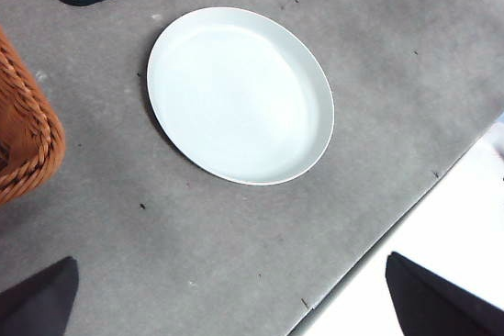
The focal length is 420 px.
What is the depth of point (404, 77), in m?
0.50
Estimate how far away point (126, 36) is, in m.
0.39
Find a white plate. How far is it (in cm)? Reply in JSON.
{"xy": [241, 98], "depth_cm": 40.5}
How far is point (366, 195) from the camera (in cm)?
42.0
